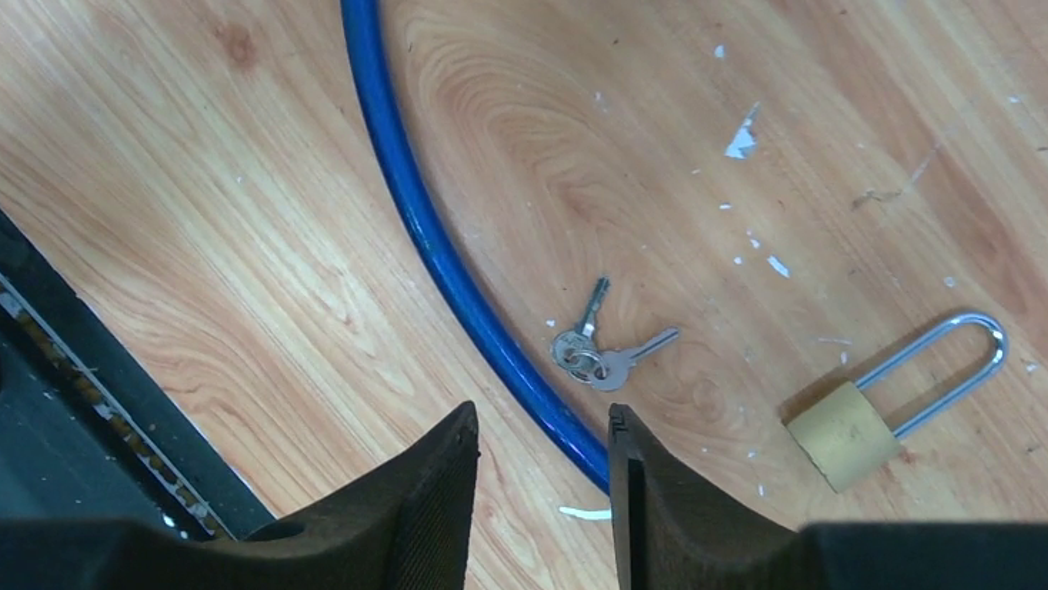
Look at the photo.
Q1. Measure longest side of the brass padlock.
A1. It comes to about 7.5 cm.

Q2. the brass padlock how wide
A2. Just about 2.5 cm.

